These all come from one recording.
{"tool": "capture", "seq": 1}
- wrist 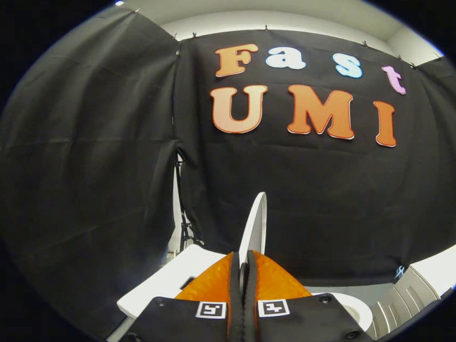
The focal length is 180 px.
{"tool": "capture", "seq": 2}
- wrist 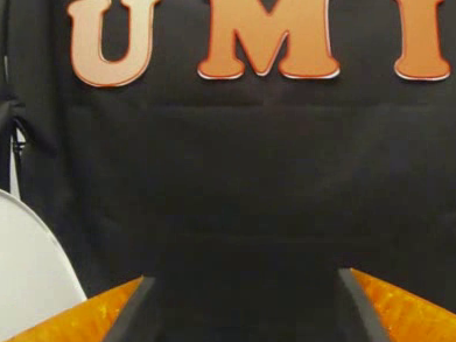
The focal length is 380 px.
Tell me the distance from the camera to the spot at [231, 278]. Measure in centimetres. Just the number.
111
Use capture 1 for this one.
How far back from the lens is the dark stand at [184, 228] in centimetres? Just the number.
123
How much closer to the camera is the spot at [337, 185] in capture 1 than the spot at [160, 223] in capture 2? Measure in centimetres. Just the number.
31
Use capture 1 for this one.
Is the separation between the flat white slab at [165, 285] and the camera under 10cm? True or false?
False.
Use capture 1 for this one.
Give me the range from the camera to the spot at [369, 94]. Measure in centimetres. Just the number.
70
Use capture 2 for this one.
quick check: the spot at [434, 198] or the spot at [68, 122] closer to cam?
spot at [434, 198]
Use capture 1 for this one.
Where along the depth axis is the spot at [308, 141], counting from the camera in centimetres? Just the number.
87
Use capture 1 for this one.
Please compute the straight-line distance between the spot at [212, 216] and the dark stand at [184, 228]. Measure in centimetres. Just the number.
24
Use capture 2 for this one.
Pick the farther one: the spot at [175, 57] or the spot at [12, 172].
spot at [12, 172]
